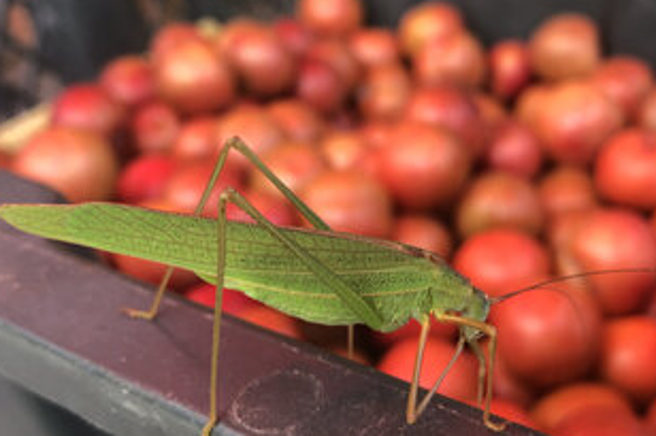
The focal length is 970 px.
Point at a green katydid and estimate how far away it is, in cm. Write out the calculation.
Location: (286, 271)
Opposite edges: (1, 207), (495, 330)
Size in the image = sqrt((495 - 1)**2 + (330 - 207)**2) = 509 px
Actual size ~ 6.2 cm
Depth = focal length * actual size / size in the image = 970 * 6.2 / 509 = 11.8 cm
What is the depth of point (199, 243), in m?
0.12
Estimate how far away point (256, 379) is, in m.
0.11
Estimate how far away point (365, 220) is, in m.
0.17
